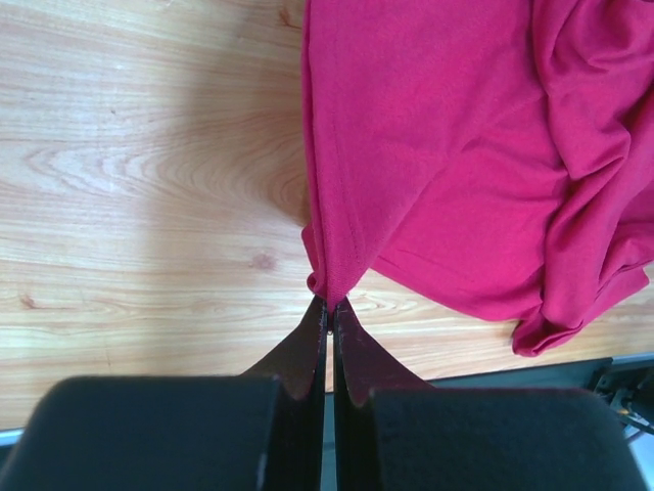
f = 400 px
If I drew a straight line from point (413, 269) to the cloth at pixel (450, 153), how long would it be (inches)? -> 3.5 in or so.
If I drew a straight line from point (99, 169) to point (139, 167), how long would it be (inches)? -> 0.7 in or so.
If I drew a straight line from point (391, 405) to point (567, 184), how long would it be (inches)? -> 13.6 in or so.
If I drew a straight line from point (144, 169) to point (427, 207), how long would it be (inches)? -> 7.2 in or so.
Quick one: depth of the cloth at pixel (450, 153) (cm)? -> 26.8 cm from the camera.
